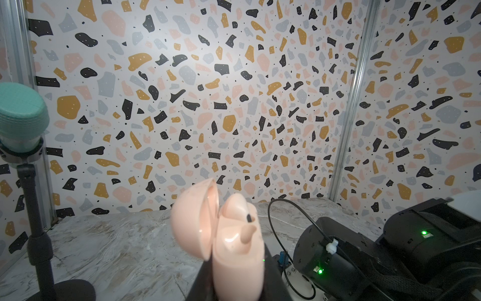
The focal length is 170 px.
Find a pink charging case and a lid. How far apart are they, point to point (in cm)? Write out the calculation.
Pink charging case: at (208, 234), depth ~ 6.9 cm
Lid: at (194, 218), depth ~ 6.7 cm
Difference across the image ~ 0.8 cm
Depth difference = 6.9 - 6.7 = 0.2 cm
Distance = sqrt(difference across the image**2 + depth difference**2) = sqrt(0.8**2 + 0.2**2) = 0.8 cm
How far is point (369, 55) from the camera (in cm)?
78.1
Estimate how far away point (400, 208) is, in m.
0.690
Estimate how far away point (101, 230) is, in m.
0.504
